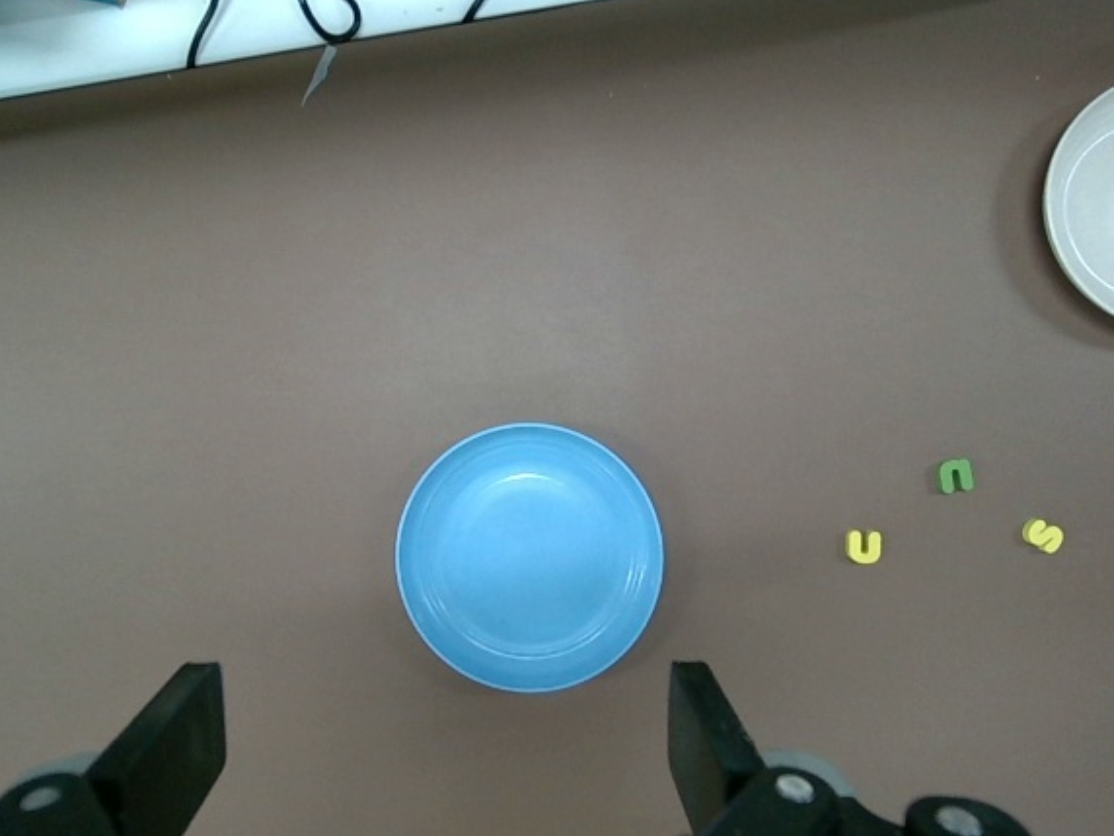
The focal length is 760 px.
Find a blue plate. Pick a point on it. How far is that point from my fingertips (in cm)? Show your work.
Where the fingertips would meet: at (449, 678), depth ≈ 16.4 cm
Blue plate: at (532, 544), depth ≈ 57.5 cm
Ahead = object depth - fingertip depth = 57.5 - 16.4 = 41.1 cm
Right of the fingertips ≈ 3.8 cm
Down from the fingertips ≈ 5.4 cm
Total distance = √(ahead² + right² + down²) = √(41.1² + 3.8² + 5.4²) = 41.6 cm
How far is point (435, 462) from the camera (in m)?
0.589
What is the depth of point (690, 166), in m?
0.591
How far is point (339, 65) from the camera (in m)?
0.611
